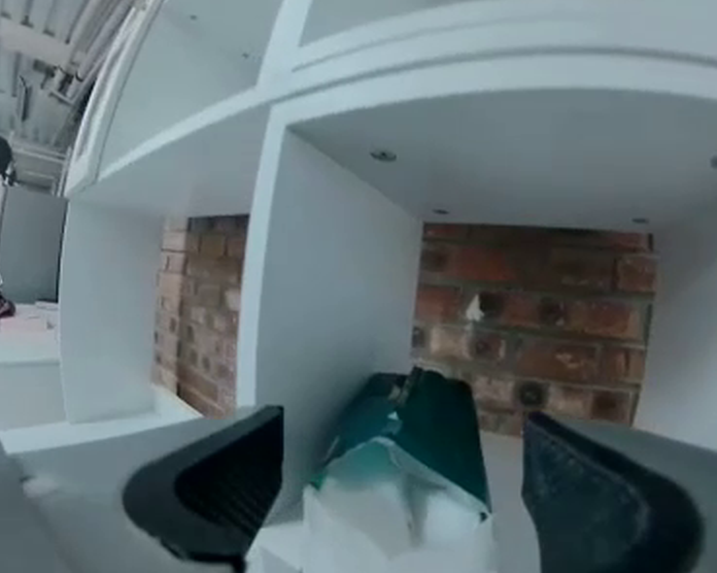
the white shelf at (x=358, y=251) range from camera (cm): 21
the white shelf at (x=358, y=251) / the brick wall at (x=543, y=323) distance (cm): 28
camera proximity the spot at pixel (x=333, y=302) vs the spot at pixel (x=546, y=377): spot at pixel (x=333, y=302)
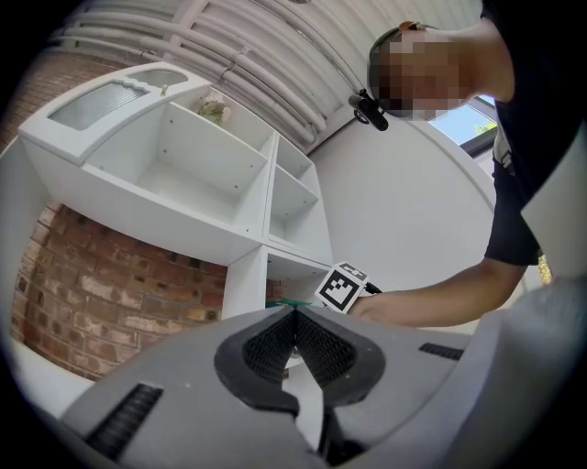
the spot at pixel (x=410, y=236) range from camera (cm): 61
the spot at pixel (x=272, y=138) / the shelf at (x=267, y=243) distance (cm): 54
camera proximity the shelf at (x=267, y=243) vs the spot at pixel (x=312, y=152): shelf at (x=267, y=243)
